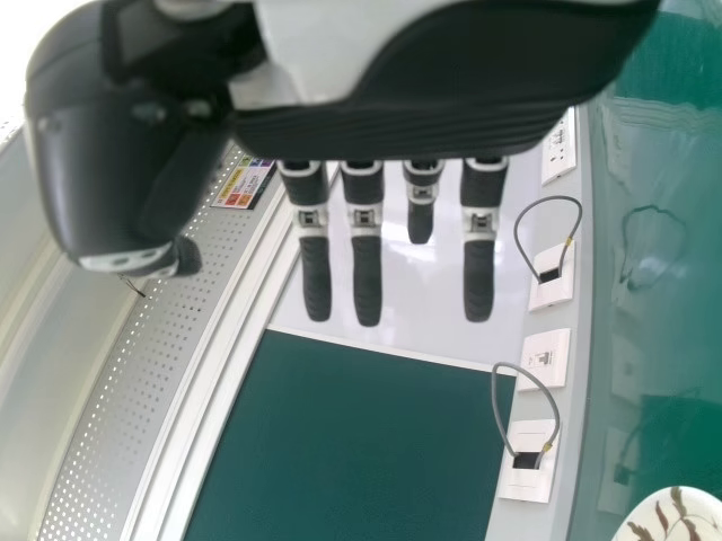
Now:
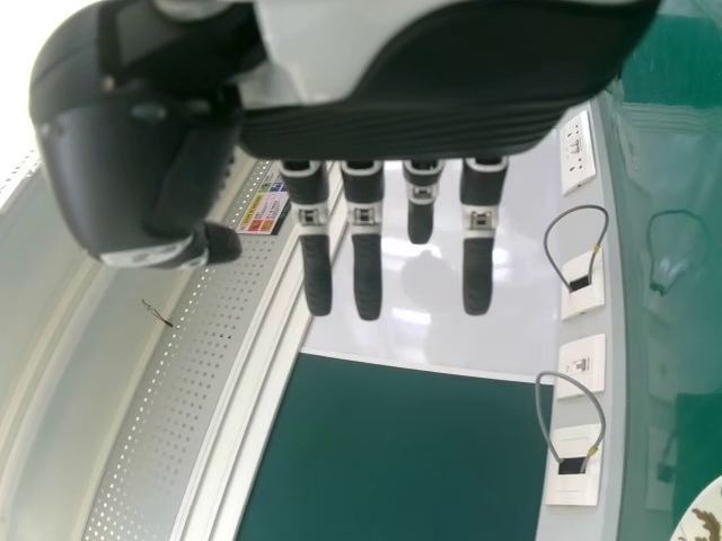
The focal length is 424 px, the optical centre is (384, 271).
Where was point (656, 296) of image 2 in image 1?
[625, 293]
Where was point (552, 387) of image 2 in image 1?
[514, 377]
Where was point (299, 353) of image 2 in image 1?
[265, 329]
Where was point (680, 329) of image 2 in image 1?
[641, 329]
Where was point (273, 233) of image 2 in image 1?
[249, 208]
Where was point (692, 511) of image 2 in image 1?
[627, 523]
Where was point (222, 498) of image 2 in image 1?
[182, 471]
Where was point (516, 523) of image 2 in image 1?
[467, 514]
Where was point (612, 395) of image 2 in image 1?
[572, 391]
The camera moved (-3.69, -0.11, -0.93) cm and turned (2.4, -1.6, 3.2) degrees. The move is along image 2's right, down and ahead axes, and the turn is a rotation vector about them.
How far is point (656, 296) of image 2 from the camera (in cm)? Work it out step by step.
In image 1: (625, 293)
Lens distortion: too large to triangulate
Depth by eye ≈ 47.4 cm
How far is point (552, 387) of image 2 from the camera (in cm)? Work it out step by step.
In image 1: (514, 377)
Lens distortion: too large to triangulate
Depth by eye ≈ 66.5 cm
